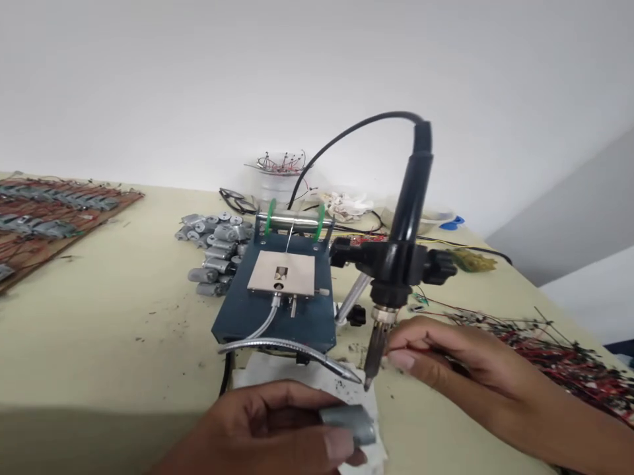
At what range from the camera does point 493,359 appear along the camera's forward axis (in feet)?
0.515

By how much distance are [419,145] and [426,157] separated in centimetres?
1.1

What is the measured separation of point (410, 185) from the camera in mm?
137

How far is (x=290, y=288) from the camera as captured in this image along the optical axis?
0.206m

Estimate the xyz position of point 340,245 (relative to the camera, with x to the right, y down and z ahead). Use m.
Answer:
(0.016, 0.008, 0.160)

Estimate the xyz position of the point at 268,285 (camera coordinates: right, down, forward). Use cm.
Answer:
(-4.7, 6.2, 20.5)

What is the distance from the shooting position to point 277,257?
23.9 cm

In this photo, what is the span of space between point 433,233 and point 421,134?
416 mm

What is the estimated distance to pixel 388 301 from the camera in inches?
5.16

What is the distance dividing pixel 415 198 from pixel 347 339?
9.20 inches

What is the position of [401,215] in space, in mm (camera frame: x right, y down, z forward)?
(49, -17, 137)

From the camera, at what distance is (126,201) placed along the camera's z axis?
412mm

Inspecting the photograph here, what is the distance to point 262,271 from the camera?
21.9cm

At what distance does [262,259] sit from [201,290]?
10.9 centimetres

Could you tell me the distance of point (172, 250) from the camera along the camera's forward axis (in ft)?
1.097

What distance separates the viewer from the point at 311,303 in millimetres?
218
